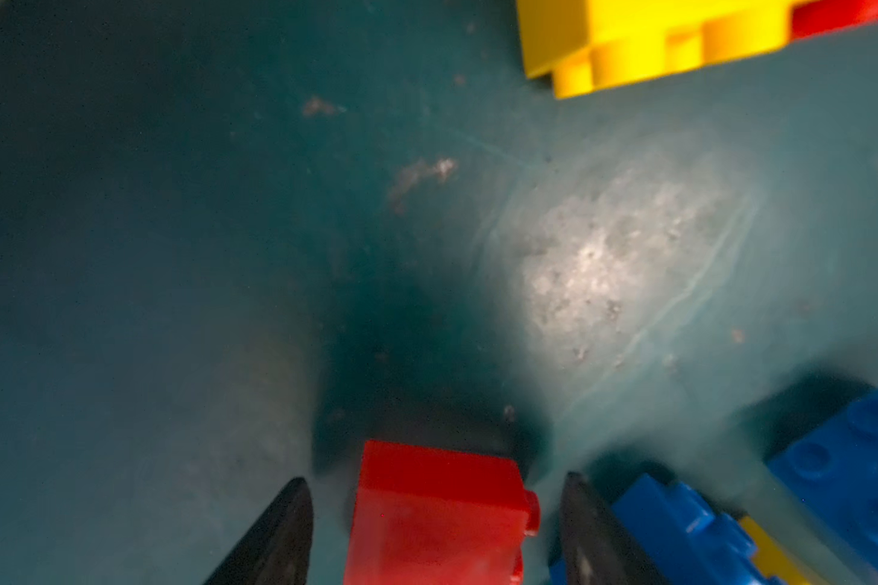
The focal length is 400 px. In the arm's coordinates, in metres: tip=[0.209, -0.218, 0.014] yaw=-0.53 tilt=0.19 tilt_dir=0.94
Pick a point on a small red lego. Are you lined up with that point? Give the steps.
Small red lego: pixel (439, 513)
Going straight down, the gripper lands at: (432, 484)
Error right in the picture ≈ 0.001 m
Error up in the picture ≈ 0.001 m
Picture right, in the arm's axes = (cos(yaw), sin(yaw)) = (cos(-0.53), sin(-0.53)) = (0.863, -0.506)
Picture up, in the arm's axes = (-sin(yaw), cos(yaw)) = (0.506, 0.863)
Move = error right · picture right + error up · picture up = 0.001 · (0.863, -0.506) + 0.001 · (0.506, 0.863) = (0.001, 0.000) m
Target = tip + move = (0.209, -0.218) + (0.001, 0.000) = (0.210, -0.218) m
Distance to move = √(0.001² + 0.000²) = 0.001 m
Lined up (within 0.02 m)? 0.001 < 0.02, so yes
